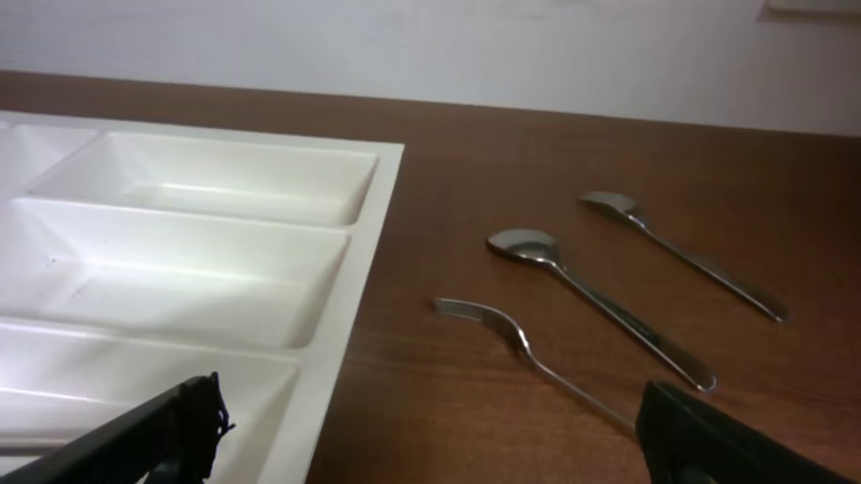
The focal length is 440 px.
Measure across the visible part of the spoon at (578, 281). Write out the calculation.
Real size ≈ 17.7 cm
Opposite edges: (504, 231), (711, 371)
Size in the image = √((711 - 504)² + (371 - 231)²) = 250 px
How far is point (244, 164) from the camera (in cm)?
38.2
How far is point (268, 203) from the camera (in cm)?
39.3
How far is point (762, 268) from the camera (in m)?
0.357
